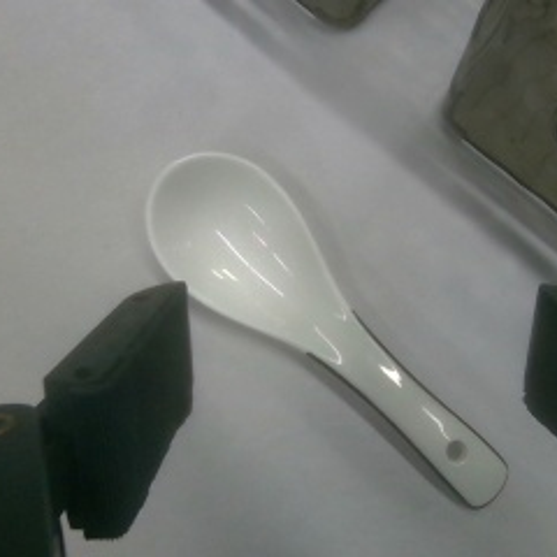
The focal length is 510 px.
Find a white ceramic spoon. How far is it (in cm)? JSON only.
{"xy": [286, 288], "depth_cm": 14.9}
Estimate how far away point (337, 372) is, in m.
0.151
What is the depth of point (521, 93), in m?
0.137
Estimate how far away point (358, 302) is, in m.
0.163
